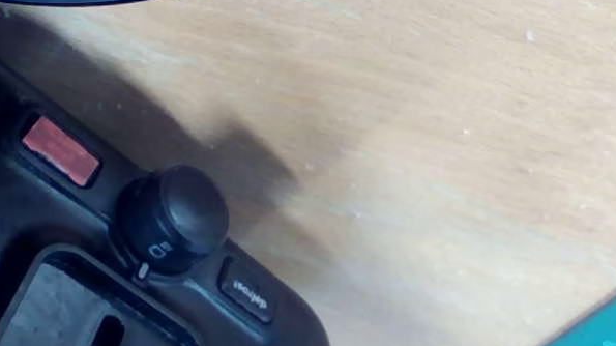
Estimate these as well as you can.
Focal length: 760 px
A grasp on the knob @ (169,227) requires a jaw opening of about 4 cm.
